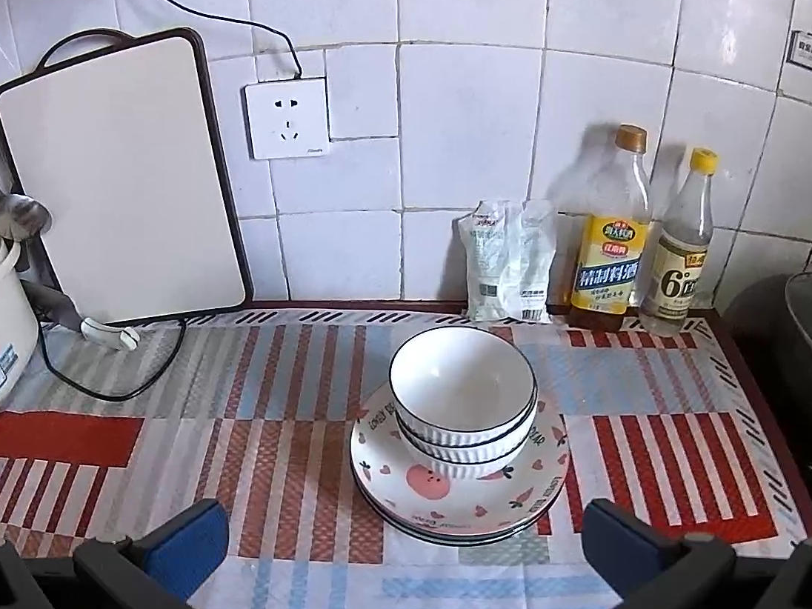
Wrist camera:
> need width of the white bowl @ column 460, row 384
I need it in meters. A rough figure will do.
0.12 meters.
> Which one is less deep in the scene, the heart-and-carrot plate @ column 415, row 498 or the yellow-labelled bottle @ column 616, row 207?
The heart-and-carrot plate.
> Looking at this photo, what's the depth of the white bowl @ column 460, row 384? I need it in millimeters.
459 millimeters.
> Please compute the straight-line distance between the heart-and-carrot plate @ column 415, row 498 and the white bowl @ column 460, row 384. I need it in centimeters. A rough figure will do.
11 centimeters.
